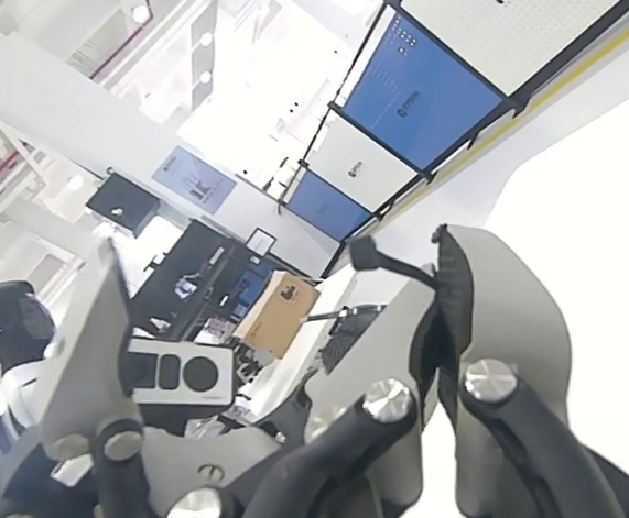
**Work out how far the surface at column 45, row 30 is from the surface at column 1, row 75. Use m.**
~1.90 m

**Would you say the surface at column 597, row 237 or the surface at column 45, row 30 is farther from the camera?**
the surface at column 45, row 30

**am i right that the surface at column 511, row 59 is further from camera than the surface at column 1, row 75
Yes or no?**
no

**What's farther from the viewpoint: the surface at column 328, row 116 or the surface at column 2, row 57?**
the surface at column 2, row 57

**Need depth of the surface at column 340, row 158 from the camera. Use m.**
~4.30 m

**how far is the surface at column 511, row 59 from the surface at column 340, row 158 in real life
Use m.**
~1.87 m

